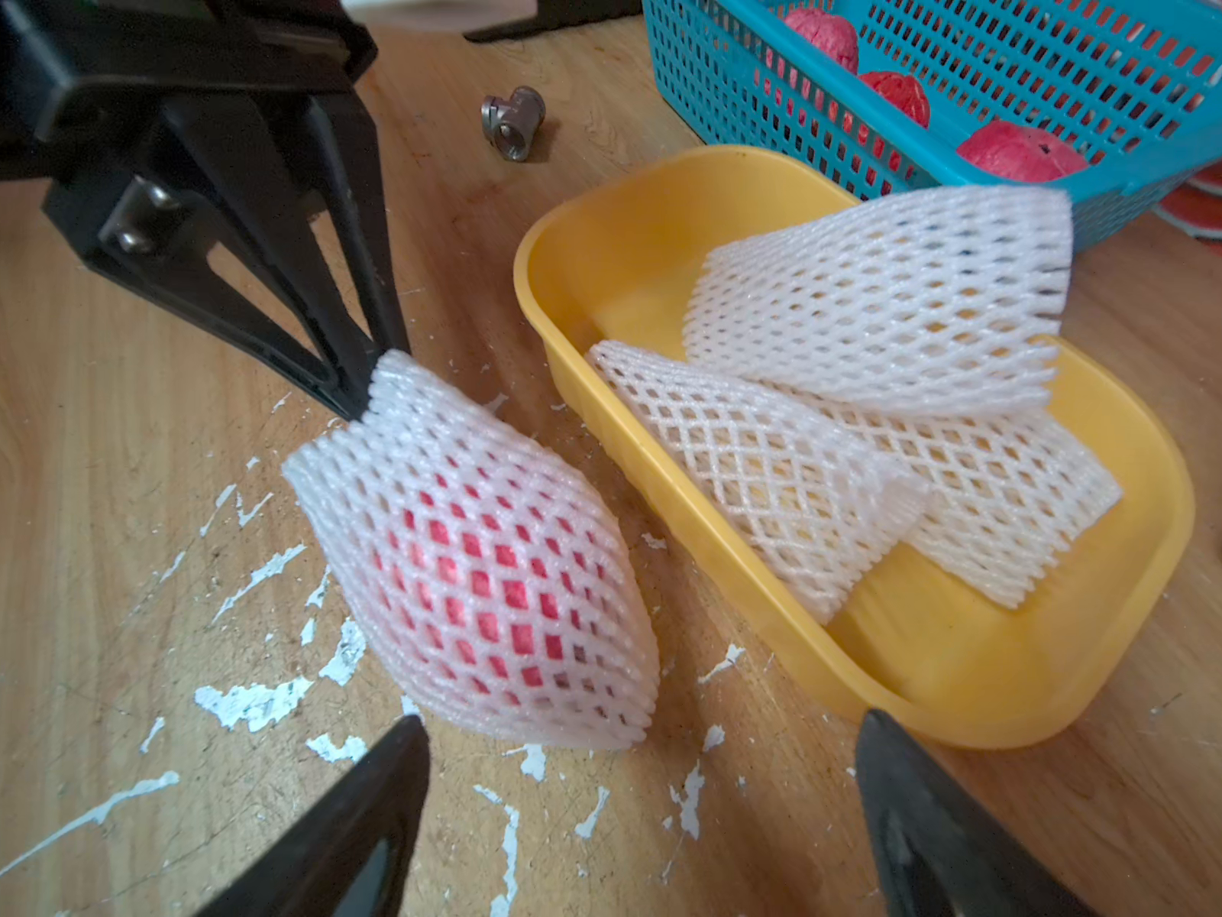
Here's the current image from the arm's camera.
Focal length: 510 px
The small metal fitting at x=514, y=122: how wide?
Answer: 3.9 cm
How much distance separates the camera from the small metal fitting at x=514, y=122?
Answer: 34.5 cm
